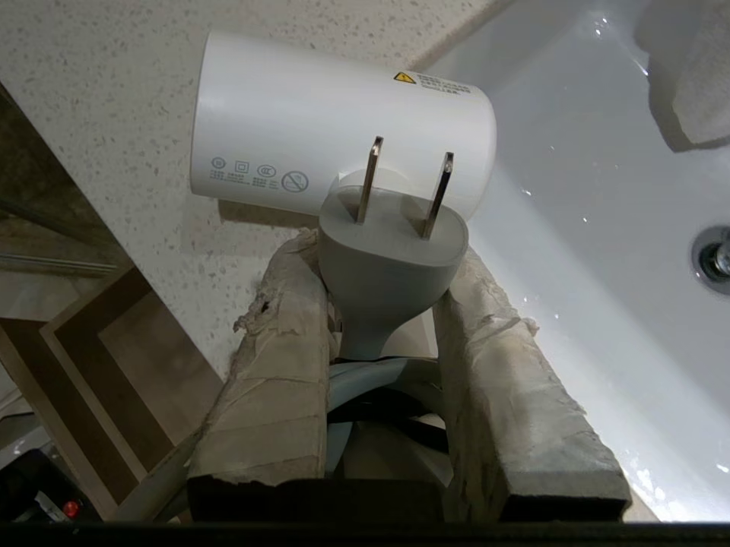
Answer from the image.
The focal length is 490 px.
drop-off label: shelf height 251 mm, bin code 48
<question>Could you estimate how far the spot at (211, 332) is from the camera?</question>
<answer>0.273 m</answer>
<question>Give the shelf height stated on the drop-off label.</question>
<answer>251 mm</answer>
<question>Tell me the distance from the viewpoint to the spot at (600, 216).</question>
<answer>0.411 m</answer>
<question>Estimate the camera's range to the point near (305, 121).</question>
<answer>0.198 m</answer>
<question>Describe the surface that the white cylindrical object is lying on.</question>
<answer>It is lying on a pale, speckled countertop.</answer>
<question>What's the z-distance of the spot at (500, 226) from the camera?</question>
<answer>0.422 m</answer>
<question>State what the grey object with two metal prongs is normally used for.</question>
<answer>It is used to connect an electrical appliance to a wall socket for power.</answer>
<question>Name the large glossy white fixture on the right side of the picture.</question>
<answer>A sink basin</answer>
